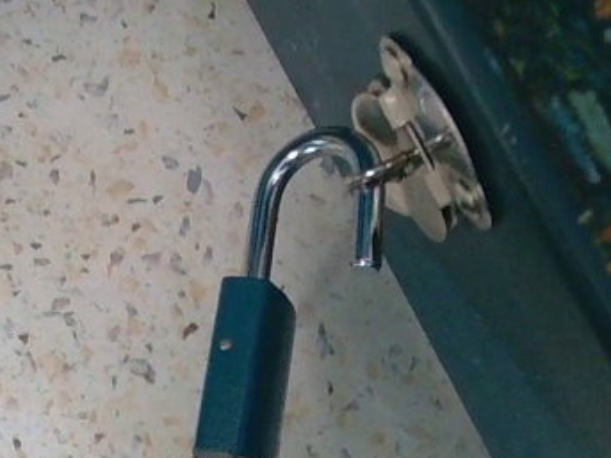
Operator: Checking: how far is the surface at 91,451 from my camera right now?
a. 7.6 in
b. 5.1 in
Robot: b
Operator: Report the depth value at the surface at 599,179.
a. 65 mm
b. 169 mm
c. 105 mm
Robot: a
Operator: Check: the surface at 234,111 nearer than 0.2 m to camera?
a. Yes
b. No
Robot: a
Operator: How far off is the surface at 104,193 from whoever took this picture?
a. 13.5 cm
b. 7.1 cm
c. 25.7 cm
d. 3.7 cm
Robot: a
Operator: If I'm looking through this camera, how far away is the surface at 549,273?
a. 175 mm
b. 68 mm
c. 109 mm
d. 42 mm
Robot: b
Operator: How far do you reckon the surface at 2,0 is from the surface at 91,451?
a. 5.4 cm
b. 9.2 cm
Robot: b
